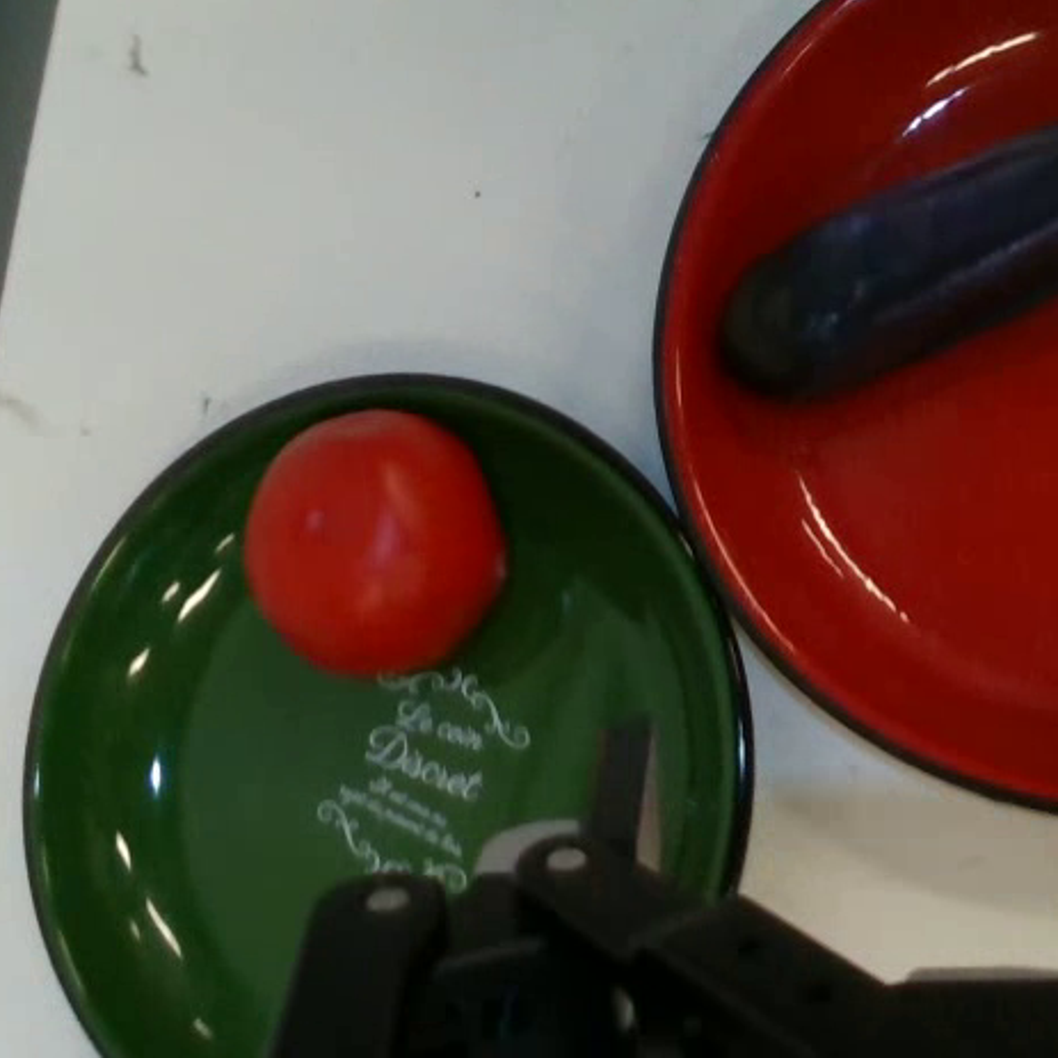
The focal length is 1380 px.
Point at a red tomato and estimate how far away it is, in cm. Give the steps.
Pixel: (378, 538)
Edge pixels: (330, 418), (414, 669)
Span in the image = √((414 − 330)² + (669 − 418)²) = 265 px
Actual span ≈ 7.4 cm
Depth = focal length × actual span ÷ span in the image = 1380 × 7.4 ÷ 265 = 38.5 cm
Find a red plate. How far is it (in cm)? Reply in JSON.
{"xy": [976, 576], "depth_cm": 37.7}
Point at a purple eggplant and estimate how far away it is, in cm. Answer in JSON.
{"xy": [1045, 193], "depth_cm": 35.0}
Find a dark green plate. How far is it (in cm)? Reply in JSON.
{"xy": [154, 762], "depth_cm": 42.8}
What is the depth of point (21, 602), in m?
0.466
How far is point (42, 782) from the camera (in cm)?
41.2
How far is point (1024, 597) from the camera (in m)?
0.372
